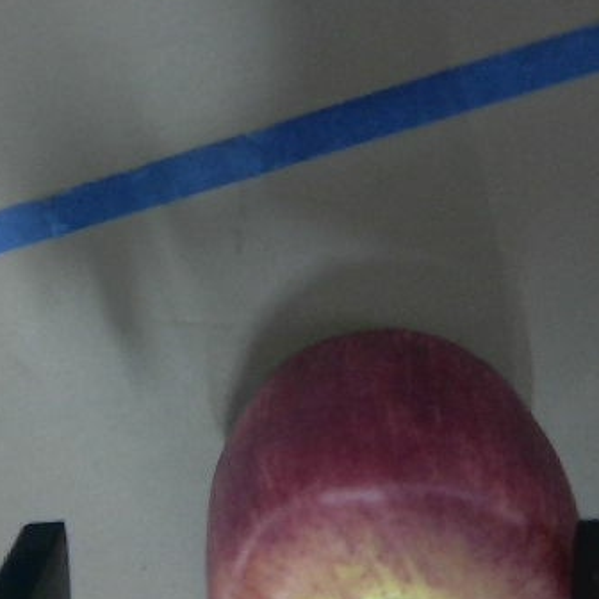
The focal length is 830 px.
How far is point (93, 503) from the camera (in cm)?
20.8
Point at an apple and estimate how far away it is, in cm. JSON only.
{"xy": [394, 517], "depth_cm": 14.2}
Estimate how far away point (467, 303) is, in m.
0.18
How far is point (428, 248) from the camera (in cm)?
18.1
